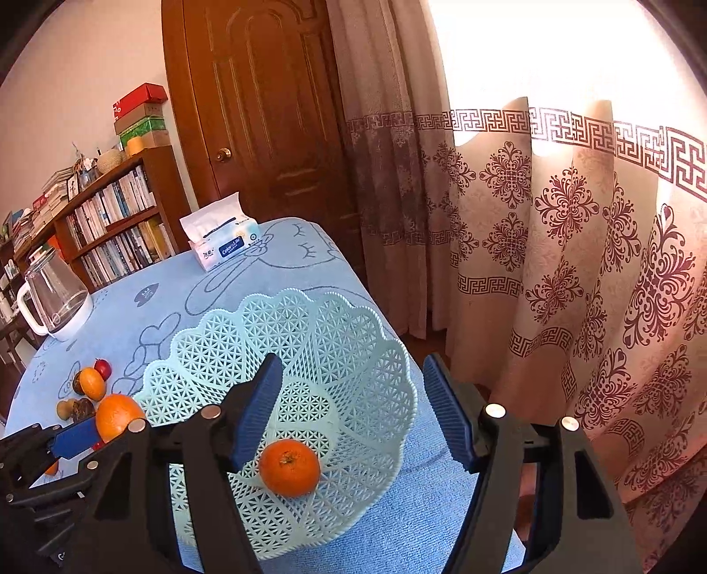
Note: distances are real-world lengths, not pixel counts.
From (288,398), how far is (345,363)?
0.057m

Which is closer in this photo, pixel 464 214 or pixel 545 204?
pixel 545 204

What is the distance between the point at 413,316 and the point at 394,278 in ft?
0.608

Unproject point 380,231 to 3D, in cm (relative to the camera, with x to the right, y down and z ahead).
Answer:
(10.6, -20.6, 95.8)

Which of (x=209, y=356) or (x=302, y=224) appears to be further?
(x=302, y=224)

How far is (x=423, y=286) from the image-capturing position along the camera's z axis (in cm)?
100.4

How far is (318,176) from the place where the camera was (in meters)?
1.180

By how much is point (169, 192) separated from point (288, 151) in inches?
22.93

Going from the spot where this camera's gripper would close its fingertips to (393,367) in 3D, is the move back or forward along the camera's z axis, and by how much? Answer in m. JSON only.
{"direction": "forward", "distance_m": 0.036}

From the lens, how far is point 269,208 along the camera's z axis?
1222 millimetres

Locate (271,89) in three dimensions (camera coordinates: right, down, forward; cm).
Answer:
(-35.0, -88.6, 93.4)

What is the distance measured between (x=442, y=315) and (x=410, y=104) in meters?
0.773

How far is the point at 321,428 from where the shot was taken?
7.23 inches

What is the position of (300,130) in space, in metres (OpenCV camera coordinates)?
(-0.225, -0.711, 1.060)

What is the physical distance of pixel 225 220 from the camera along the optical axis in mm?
463

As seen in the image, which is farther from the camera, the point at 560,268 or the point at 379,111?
the point at 379,111

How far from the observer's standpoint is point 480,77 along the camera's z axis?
37.6 centimetres

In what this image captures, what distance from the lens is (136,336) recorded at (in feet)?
1.026

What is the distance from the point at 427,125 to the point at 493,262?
0.464 metres

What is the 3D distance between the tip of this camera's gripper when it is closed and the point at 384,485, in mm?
64

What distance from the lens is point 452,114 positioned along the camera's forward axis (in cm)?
45.3

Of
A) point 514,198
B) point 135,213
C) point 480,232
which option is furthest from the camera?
point 135,213

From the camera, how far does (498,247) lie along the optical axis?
569 millimetres

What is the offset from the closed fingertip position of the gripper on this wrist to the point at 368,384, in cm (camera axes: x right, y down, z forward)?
(1.2, 3.2, 5.8)

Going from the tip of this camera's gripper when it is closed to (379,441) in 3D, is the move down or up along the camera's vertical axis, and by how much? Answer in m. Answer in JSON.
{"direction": "down", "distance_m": 0.055}

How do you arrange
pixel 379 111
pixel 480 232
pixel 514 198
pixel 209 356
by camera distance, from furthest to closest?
1. pixel 379 111
2. pixel 480 232
3. pixel 514 198
4. pixel 209 356

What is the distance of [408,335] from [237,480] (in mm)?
1067
